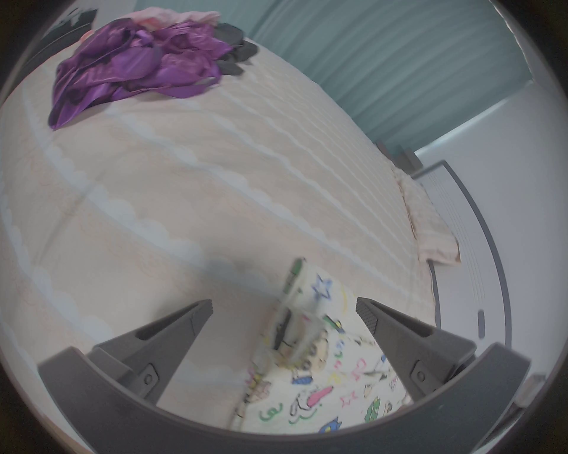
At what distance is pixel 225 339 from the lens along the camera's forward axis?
0.089 m

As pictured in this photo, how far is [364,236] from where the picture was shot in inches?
10.13

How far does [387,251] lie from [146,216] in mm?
409

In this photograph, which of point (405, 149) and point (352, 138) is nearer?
point (352, 138)

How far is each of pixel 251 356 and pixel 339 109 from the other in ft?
3.587

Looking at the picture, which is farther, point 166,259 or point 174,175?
point 174,175

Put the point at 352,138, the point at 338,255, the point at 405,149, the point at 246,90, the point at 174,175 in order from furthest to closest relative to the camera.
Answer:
the point at 405,149, the point at 352,138, the point at 246,90, the point at 338,255, the point at 174,175

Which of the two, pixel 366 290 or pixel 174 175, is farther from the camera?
pixel 366 290

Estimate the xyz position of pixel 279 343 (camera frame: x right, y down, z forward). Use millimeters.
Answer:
(-3, 87, 97)

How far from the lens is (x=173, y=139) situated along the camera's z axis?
0.117m

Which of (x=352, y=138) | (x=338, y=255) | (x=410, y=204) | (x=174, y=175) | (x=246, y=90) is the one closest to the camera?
(x=174, y=175)

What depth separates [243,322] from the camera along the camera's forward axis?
3.97 inches

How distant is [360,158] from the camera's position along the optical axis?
1.533ft

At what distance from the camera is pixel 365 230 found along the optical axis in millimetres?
269

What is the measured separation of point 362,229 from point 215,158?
0.258 meters

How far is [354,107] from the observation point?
1017 millimetres

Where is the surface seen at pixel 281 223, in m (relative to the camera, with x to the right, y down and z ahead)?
(-0.002, -0.003, 0.156)

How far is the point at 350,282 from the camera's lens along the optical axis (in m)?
0.188

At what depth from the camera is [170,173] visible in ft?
0.351

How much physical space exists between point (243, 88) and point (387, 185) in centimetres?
66.8

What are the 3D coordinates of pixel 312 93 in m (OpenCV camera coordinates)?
(0.125, -0.575, 0.524)

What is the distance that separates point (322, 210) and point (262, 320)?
15.4 cm

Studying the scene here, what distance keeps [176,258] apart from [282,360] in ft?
0.333
